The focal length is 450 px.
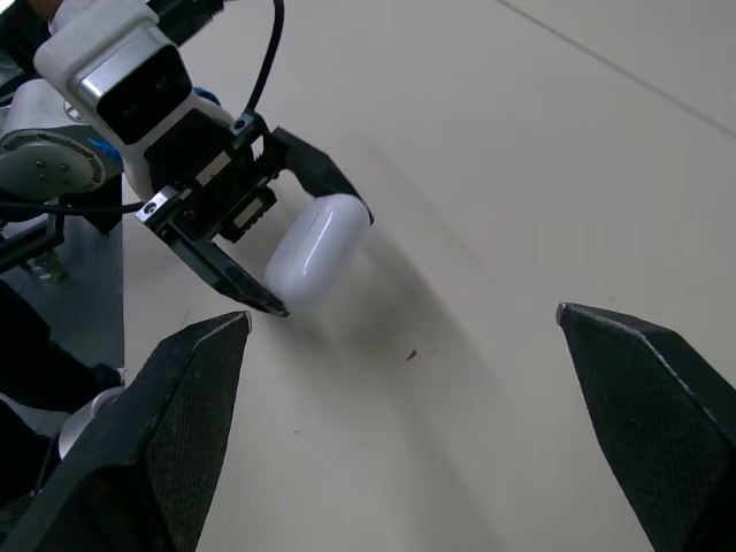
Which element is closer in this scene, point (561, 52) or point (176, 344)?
point (176, 344)

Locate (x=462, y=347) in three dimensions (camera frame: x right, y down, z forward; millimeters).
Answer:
(47, 36, 227)

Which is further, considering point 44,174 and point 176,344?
point 44,174

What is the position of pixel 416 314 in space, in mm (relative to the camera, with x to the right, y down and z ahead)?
(25, 20, 245)

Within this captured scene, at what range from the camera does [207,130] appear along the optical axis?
0.206 metres

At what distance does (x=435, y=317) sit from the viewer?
0.790ft

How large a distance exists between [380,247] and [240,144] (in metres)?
0.102

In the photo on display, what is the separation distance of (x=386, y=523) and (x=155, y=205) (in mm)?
171

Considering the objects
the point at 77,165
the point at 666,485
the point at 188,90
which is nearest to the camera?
the point at 666,485

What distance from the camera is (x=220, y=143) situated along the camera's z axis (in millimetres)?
212

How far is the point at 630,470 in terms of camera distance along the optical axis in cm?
7.5

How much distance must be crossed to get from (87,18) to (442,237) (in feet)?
0.630

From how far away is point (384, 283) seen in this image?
0.262m

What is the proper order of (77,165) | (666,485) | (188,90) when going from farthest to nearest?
(77,165), (188,90), (666,485)

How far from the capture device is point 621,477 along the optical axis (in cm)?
7.8

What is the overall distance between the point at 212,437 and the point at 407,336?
16.8 centimetres

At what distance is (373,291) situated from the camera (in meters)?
0.261

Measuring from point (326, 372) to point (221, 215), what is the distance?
0.320 ft

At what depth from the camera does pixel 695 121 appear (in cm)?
26.8

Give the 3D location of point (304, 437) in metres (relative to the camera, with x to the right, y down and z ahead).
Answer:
(-0.033, 0.080, 0.223)

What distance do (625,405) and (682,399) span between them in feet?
0.043

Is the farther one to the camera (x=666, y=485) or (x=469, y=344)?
(x=469, y=344)

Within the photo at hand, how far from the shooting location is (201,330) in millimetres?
81
